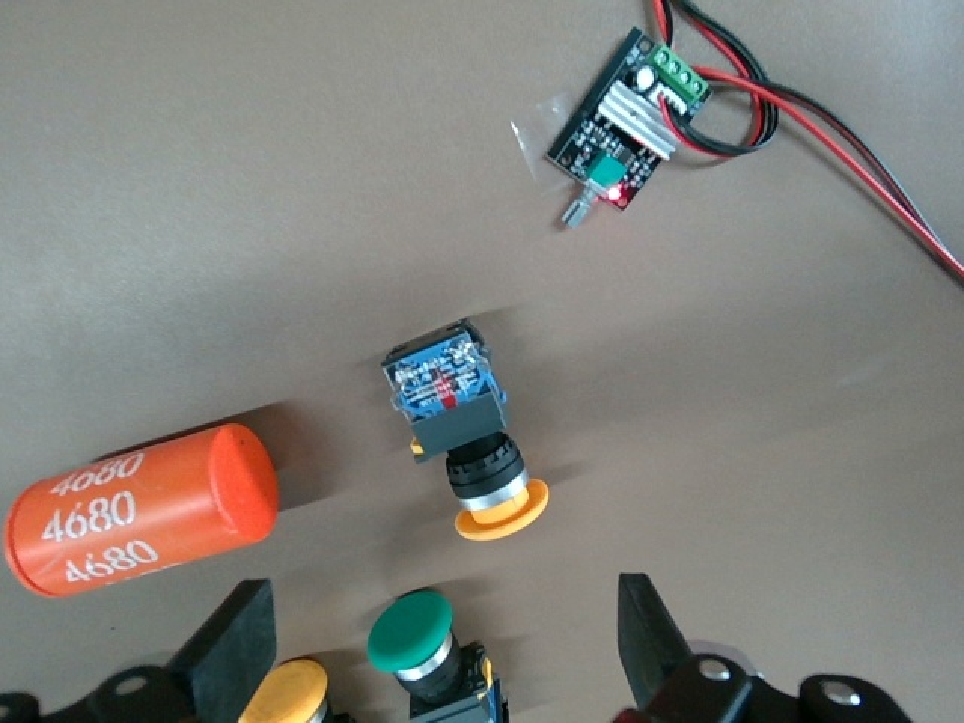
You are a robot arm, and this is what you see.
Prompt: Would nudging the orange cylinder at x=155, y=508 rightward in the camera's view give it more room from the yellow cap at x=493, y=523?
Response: no

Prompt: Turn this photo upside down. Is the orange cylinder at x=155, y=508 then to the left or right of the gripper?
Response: right

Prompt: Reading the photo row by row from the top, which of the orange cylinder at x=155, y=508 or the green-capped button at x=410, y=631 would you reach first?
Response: the orange cylinder

